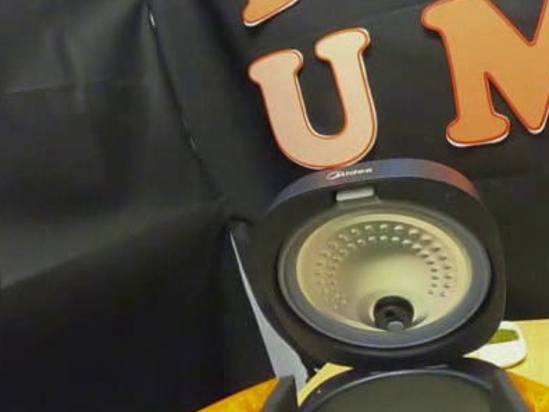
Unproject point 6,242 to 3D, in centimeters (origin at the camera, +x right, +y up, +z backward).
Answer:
(-50.7, -7.7, -71.9)

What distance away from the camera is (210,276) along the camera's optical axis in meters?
1.18

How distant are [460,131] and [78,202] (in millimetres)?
791

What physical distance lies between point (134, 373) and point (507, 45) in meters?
1.09

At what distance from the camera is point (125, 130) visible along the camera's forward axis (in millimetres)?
1044

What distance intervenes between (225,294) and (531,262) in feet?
2.65

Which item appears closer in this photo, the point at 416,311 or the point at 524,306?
the point at 416,311

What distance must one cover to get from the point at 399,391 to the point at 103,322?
26.23 inches

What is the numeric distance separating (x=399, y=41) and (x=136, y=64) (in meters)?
0.71

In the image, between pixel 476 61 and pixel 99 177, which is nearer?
pixel 476 61

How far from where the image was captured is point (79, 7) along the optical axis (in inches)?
38.60

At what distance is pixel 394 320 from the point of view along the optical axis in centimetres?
43.6

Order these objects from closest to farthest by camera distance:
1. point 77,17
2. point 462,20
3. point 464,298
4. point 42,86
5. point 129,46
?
point 464,298 < point 462,20 < point 42,86 < point 77,17 < point 129,46

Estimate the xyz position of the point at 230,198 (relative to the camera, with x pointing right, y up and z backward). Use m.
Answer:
(-0.125, 0.023, -1.233)

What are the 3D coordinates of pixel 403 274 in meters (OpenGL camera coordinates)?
(0.125, -0.078, -0.417)

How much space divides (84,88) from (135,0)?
1.371ft

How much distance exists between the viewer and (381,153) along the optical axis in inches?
35.52

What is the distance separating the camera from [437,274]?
1.320 ft

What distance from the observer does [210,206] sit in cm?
119.8

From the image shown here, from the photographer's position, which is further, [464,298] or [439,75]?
[439,75]

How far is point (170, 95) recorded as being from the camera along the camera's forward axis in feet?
3.94

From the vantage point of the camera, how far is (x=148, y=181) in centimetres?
106.0

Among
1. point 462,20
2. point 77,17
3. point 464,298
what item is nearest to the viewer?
point 464,298
